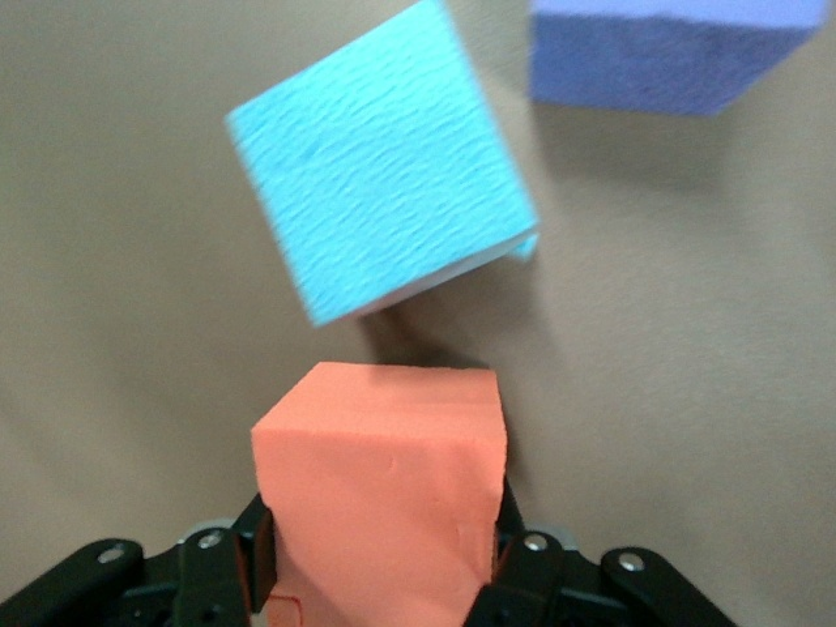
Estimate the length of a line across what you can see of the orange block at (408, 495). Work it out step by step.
Real size ~ 5.8 cm
Edges: (261, 495), (500, 495)
Apparent size = 500 - 261 = 239 px
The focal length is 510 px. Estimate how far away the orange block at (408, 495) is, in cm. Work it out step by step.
Distance = focal length * real size / apparent size = 510 * 5.8 / 239 = 12.4 cm
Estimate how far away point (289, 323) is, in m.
0.191
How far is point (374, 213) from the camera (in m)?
0.121
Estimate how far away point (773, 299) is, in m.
0.161
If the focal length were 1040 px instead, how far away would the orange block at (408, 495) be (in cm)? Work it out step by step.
Distance = focal length * real size / apparent size = 1040 * 5.8 / 239 = 25.2 cm
